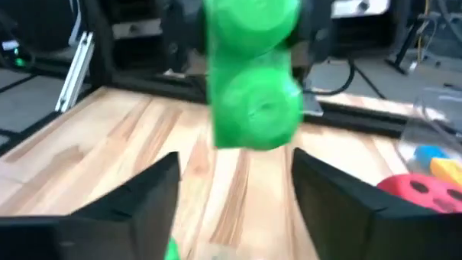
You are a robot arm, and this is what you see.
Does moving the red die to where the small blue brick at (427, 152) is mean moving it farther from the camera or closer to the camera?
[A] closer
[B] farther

B

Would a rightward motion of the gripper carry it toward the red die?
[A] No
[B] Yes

B

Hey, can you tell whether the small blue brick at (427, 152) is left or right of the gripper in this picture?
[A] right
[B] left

A

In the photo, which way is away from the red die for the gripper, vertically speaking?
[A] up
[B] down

A

